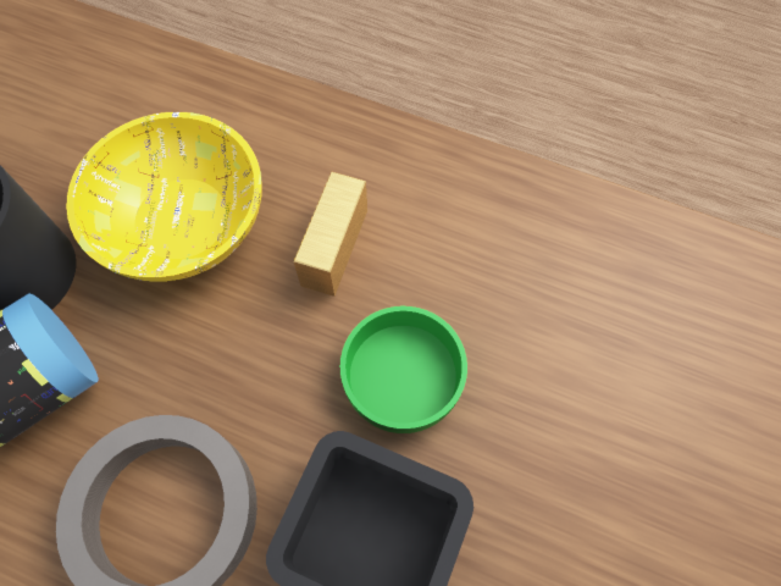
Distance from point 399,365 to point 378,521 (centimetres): 9.3
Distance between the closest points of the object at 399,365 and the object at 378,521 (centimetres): 1.5
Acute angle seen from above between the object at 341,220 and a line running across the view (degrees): 72
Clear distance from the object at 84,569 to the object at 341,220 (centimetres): 10.6
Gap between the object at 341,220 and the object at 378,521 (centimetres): 9.7
